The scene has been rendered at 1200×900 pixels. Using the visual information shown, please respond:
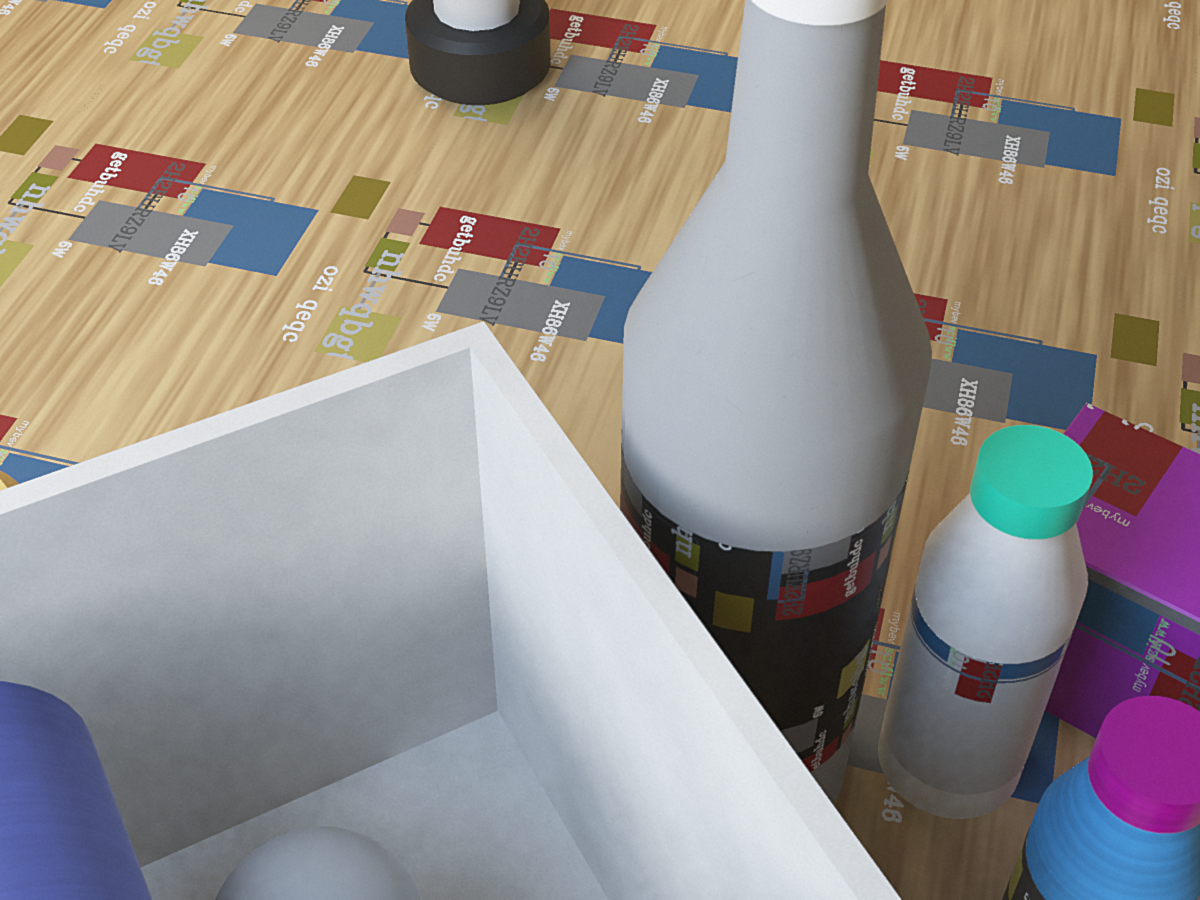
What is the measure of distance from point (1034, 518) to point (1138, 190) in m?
0.372

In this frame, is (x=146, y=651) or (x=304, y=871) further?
(x=146, y=651)

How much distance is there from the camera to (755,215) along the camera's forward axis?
353mm

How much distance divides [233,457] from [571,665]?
0.352 feet

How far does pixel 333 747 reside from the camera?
20.01 inches

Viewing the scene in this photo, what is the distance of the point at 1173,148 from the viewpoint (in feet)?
2.502

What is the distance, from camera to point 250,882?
0.402 meters

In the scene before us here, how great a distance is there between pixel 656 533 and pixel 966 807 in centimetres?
16.9

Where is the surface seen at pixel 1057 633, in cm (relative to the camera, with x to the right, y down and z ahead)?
(12.8, 5.1, 45.0)

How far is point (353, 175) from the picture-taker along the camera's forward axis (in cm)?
74.6

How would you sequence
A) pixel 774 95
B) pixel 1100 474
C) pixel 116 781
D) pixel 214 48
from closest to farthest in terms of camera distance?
pixel 774 95 < pixel 116 781 < pixel 1100 474 < pixel 214 48

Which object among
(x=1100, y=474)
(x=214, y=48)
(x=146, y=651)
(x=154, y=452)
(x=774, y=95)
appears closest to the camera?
(x=774, y=95)

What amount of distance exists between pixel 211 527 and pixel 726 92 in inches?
17.89

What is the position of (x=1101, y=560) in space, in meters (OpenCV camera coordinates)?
(0.153, 0.034, 0.491)

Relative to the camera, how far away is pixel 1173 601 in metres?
0.480

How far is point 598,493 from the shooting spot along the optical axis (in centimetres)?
38.4

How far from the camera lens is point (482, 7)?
2.487ft

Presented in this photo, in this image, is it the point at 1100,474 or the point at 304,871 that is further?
the point at 1100,474

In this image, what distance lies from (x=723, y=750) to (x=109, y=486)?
0.161 m

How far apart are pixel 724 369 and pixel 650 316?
27mm

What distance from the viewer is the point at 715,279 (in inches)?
14.29

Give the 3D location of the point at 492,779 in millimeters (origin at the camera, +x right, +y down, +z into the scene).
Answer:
(-35, 107, 523)
